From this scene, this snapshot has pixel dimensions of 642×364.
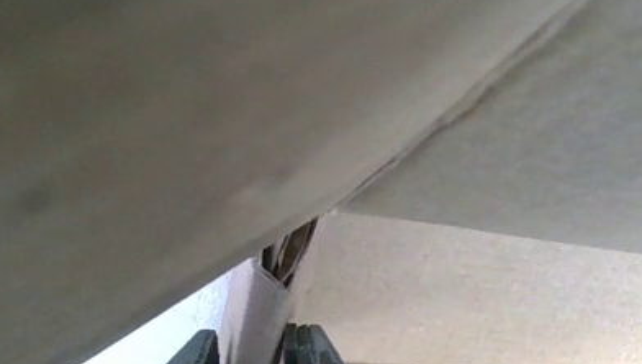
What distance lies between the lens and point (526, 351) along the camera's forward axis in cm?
20.6

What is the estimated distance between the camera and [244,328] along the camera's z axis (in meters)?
0.139

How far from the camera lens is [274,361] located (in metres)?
0.144

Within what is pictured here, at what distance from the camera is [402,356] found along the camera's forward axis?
200 mm

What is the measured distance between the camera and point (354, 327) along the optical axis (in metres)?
0.188

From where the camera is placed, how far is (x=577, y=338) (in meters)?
0.206
